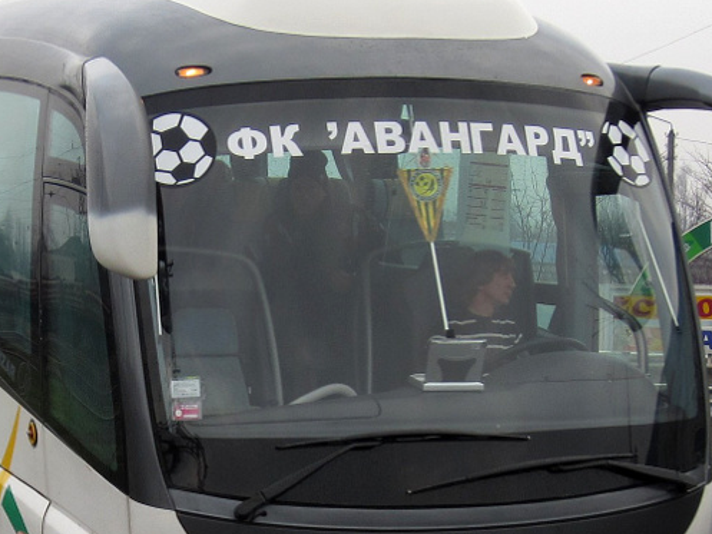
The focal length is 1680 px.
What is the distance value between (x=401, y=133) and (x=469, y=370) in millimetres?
842

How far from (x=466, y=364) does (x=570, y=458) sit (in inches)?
18.0

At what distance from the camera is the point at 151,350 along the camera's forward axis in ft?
17.6

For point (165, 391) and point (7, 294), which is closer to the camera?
point (165, 391)

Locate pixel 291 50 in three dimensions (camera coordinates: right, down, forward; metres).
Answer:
(-0.22, -0.74, 5.80)

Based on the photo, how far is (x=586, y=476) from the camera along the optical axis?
5.55 meters

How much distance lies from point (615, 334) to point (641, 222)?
0.47 metres

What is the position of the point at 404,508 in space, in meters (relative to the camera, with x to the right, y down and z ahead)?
(0.15, 0.76, 5.29)

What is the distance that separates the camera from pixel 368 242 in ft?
18.4

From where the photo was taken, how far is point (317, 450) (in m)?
5.25

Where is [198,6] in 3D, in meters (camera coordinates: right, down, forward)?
(-0.56, -0.92, 5.96)

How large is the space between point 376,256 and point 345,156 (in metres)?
0.36

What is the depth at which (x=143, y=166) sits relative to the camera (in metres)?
5.04

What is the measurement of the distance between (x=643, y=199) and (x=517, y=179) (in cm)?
57

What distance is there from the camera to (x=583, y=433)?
5602 mm

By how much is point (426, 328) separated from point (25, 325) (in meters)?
1.59

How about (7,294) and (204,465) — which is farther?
(7,294)

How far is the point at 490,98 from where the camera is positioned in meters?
5.96

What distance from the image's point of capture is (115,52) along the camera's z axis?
5.90 m

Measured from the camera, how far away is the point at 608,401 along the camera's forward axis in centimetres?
572
